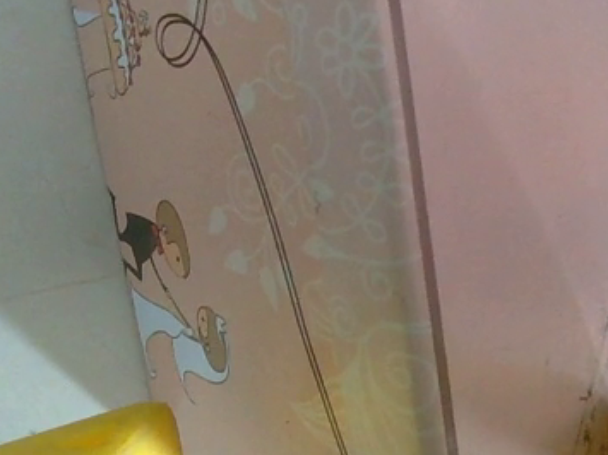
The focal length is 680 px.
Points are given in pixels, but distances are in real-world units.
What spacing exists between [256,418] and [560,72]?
2.54 inches

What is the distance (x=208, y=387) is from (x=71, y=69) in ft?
0.202

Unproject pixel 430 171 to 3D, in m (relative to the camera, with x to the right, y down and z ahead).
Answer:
(0.013, -0.005, 0.065)

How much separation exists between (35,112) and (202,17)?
0.051 meters

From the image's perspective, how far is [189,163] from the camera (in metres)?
0.098

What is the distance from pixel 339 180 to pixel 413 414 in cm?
2.5

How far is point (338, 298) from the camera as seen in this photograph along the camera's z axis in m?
0.075

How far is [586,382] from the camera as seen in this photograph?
83 mm

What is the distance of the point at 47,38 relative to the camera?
0.122 m

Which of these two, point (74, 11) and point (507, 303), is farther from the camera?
point (74, 11)

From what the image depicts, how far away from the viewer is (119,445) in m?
0.082

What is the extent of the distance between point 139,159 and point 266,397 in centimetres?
4.4

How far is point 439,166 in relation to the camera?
0.216 ft

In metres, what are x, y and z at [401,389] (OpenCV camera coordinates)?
(0.010, 0.017, 0.070)

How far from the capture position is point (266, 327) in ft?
0.299

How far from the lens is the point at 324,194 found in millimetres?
73

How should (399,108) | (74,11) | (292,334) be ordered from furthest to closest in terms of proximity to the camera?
1. (74,11)
2. (292,334)
3. (399,108)

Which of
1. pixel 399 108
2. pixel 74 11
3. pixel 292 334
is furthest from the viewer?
pixel 74 11

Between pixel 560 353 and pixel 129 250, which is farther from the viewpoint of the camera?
pixel 129 250

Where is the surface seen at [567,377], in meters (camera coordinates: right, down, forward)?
(0.032, 0.018, 0.080)

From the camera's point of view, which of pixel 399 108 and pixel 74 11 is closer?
pixel 399 108

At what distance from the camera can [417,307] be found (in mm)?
67

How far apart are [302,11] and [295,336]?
0.040m
